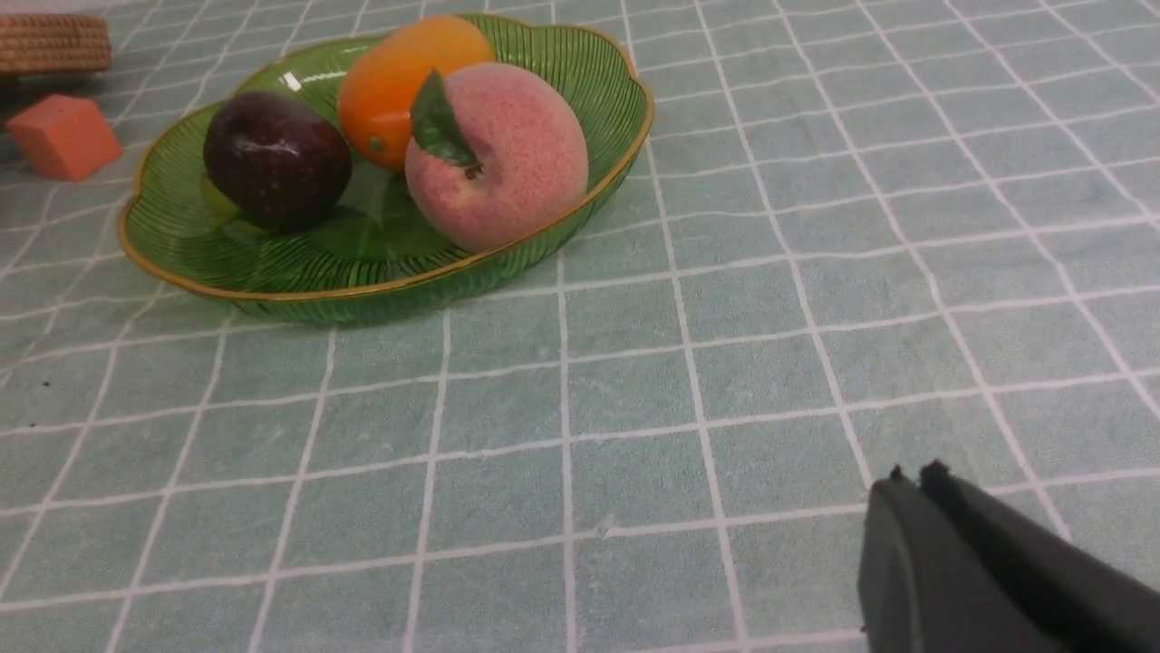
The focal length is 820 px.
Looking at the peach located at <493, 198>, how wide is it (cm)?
7.3 centimeters.
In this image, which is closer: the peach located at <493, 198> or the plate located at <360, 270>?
The peach.
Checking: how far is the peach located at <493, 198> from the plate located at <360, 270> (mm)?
89 millimeters.
